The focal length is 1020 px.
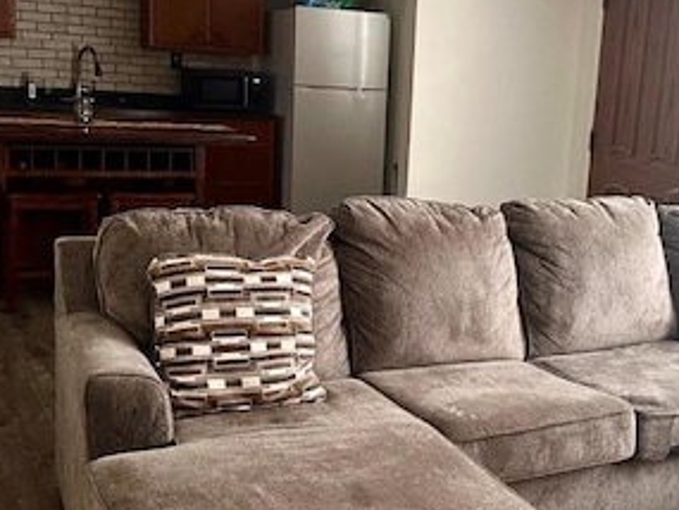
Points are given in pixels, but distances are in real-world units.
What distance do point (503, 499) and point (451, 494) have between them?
115 mm

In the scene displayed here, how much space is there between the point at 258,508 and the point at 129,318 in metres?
0.98

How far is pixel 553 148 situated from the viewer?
6282mm

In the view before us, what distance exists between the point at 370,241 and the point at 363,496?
1167 millimetres

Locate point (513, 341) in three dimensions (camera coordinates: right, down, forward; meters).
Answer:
(0.56, 0.28, 3.25)

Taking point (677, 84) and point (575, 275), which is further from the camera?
point (677, 84)

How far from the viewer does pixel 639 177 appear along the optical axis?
18.3 feet

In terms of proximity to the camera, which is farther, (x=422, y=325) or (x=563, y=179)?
(x=563, y=179)

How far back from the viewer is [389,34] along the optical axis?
247 inches

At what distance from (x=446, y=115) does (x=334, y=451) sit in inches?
161

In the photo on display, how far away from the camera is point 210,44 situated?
6.88 metres

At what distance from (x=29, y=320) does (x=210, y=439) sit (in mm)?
2864

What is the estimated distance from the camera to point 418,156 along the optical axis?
6124 millimetres

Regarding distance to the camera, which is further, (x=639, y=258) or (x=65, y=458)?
(x=639, y=258)

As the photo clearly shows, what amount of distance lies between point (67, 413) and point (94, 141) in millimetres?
2785

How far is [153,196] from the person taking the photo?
548 cm

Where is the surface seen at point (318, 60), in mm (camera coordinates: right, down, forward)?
(-118, -1174, 6284)

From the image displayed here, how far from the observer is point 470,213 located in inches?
130

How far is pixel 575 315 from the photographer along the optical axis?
10.9ft

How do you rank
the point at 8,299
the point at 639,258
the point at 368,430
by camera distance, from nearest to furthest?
the point at 368,430
the point at 639,258
the point at 8,299

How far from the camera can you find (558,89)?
6.20 m

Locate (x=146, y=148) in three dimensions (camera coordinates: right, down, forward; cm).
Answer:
(-98, -55, 547)

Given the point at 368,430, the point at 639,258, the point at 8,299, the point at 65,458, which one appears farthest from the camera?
the point at 8,299
